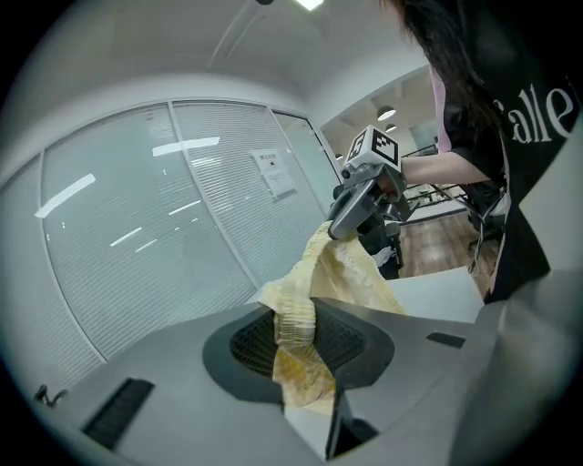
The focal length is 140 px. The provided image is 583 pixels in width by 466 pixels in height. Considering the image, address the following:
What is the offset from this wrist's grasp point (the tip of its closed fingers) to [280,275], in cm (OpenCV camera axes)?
(-9.8, 27.6, 93.0)

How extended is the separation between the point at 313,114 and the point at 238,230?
2442 mm

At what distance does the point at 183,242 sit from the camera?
66.4cm

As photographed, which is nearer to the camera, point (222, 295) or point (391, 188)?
point (391, 188)

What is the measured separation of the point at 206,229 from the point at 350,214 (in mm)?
836

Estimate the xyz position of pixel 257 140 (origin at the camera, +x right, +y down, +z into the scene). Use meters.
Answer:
(-0.326, -0.880, 1.143)

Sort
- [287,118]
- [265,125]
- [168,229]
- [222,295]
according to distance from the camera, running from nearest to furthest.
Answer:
[168,229]
[222,295]
[265,125]
[287,118]

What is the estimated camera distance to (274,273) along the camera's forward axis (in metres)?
1.015

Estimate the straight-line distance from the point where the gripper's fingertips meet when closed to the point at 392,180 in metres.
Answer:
0.212

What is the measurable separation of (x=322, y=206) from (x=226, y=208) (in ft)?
3.542

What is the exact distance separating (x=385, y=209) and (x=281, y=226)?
3.163 feet

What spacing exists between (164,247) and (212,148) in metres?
0.765

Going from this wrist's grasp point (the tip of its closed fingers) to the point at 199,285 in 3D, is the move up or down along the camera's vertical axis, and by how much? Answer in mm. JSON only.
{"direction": "down", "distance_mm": 248}

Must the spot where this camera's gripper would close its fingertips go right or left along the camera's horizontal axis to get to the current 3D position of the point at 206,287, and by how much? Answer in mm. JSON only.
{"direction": "left", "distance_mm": 506}

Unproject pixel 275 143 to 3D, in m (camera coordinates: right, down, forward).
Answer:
(-0.169, -0.946, 1.292)

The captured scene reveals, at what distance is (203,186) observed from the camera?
0.786 meters

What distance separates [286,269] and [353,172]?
0.967m

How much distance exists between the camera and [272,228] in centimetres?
108.5

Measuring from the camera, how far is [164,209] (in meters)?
0.615

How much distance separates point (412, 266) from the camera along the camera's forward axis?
116.8cm

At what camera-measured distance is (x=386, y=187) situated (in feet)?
0.620

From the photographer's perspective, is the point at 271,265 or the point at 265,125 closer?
the point at 271,265

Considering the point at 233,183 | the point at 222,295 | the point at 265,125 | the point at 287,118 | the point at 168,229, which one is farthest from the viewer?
the point at 287,118

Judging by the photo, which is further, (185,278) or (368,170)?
(185,278)

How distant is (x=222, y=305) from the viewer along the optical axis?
73.3 centimetres

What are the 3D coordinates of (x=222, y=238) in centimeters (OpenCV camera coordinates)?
(-43.7, 3.7, 81.8)

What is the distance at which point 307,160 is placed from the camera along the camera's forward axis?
1.650 m
